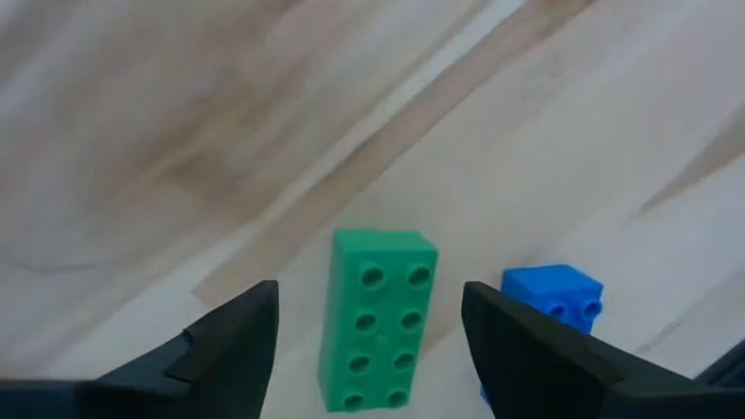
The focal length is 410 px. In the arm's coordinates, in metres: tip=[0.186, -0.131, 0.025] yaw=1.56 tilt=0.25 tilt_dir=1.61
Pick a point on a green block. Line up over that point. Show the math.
Green block: pixel (383, 260)
Going straight down, the gripper lands at: (358, 274)
Error right in the image ≈ 0.008 m
Error up in the image ≈ 0.003 m
Image right, in the arm's axes = (cos(yaw), sin(yaw)) = (cos(1.56), sin(1.56)) = (0.011, 1.000)
Image up, in the arm's axes = (-sin(yaw), cos(yaw)) = (-1.000, 0.011)
Move = error right · image right + error up · image up = 0.008 · (0.011, 1.000) + 0.003 · (-1.000, 0.011) = (-0.003, 0.008) m
Target = tip + move = (0.186, -0.131) + (-0.003, 0.008) = (0.183, -0.123) m
Distance to move = √((-0.003)² + 0.008²) = 0.009 m
Already lined up (within 0.02 m)? 0.009 < 0.02, so yes
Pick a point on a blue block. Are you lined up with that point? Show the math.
Blue block: pixel (550, 288)
Going straight down, the gripper lands at: (358, 274)
Error right in the image ≈ 0.076 m
Error up in the image ≈ -0.018 m
Image right, in the arm's axes = (cos(yaw), sin(yaw)) = (cos(1.56), sin(1.56)) = (0.011, 1.000)
Image up, in the arm's axes = (-sin(yaw), cos(yaw)) = (-1.000, 0.011)
Move = error right · image right + error up · image up = 0.076 · (0.011, 1.000) + (-0.018) · (-1.000, 0.011) = (0.019, 0.076) m
Target = tip + move = (0.186, -0.131) + (0.019, 0.076) = (0.205, -0.055) m
Distance to move = √(0.019² + 0.076²) = 0.078 m
Lined up (within 0.02 m)? 0.078 ≥ 0.02, so no
